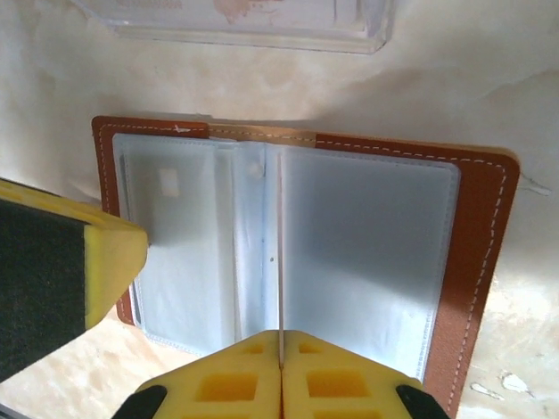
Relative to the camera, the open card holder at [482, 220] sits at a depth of 106 millimetres.
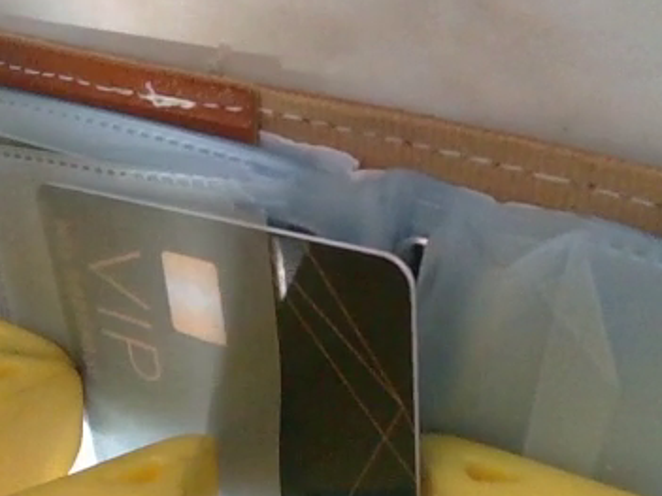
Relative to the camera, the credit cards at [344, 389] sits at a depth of 85 millimetres.
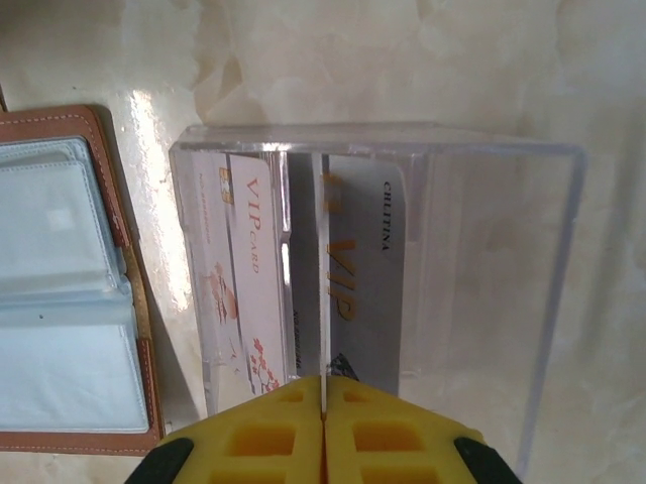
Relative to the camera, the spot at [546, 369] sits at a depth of 168 millimetres.
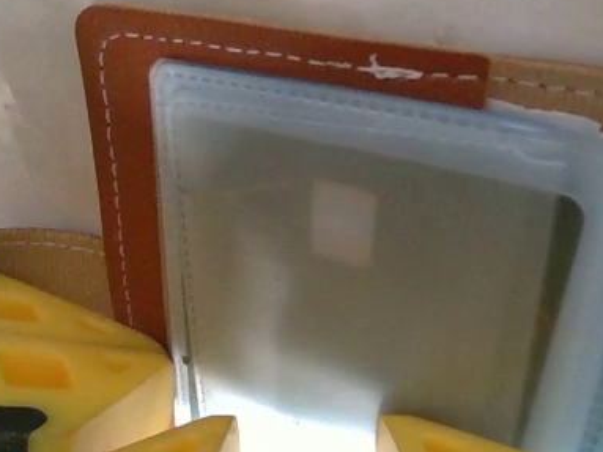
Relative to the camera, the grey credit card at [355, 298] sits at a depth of 88 millimetres.
